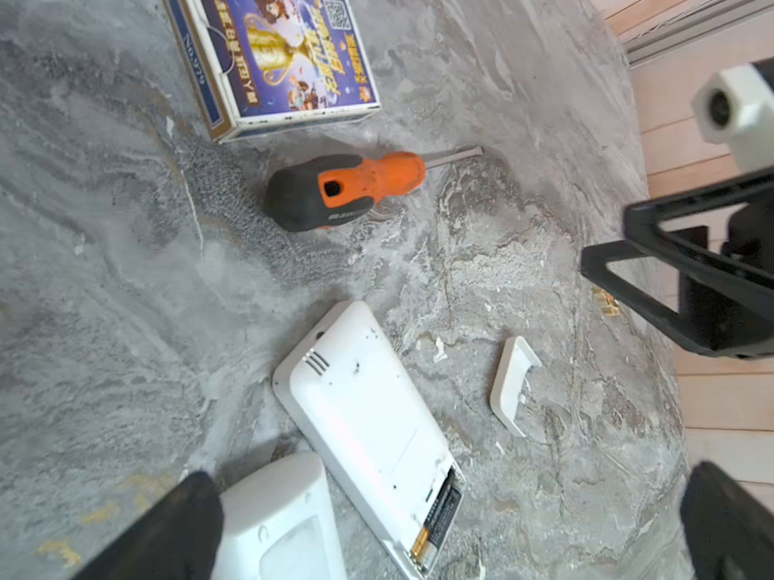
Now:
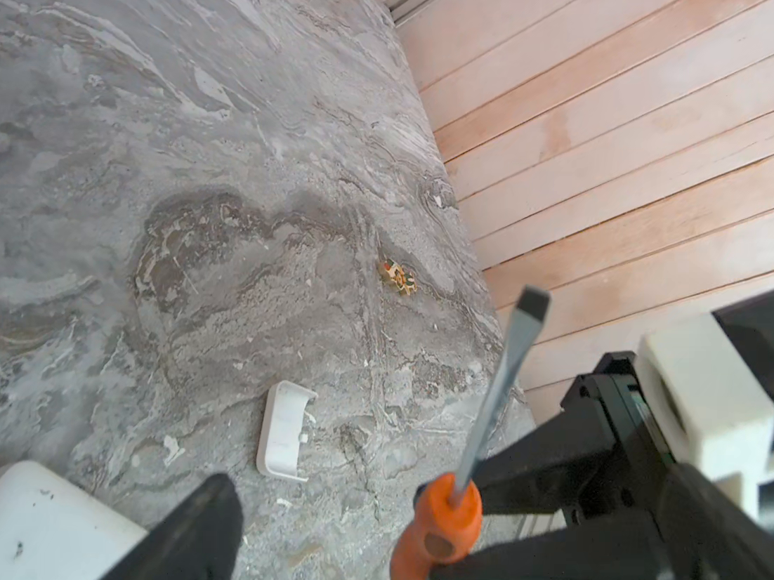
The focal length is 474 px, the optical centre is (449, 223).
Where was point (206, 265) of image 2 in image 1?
[480, 212]
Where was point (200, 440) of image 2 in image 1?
[456, 355]
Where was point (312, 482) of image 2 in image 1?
[521, 444]
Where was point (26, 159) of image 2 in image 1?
[397, 80]
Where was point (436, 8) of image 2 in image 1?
[673, 57]
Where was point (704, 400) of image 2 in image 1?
moved
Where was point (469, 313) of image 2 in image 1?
[655, 363]
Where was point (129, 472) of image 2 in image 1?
[413, 352]
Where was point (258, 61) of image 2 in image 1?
[534, 61]
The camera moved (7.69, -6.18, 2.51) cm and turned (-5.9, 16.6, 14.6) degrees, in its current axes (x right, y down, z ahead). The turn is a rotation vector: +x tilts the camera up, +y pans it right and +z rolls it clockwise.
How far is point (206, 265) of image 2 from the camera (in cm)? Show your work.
Same point in image 1: (480, 212)
Lens distortion: small
Without the rotation = (480, 212) rotated by (5.9, -16.6, -14.6) degrees = (332, 172)
Shift in x = 332 - 206 = 126 px
Pixels from centre = 332 - 449 = -117 px
Depth = (focal length * move right - pixels from centre * move ahead) / shift = (474 * 7.69 - (-117) * 2.51) / 126 = (3645.06 - (-293.67)) / 126 = 3938.73 / 126 = 31.3 cm
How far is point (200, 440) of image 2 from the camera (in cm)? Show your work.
Same point in image 1: (456, 355)
Lens distortion: small, but non-square pixels can throw off triangulation
Depth: about 27.0 cm
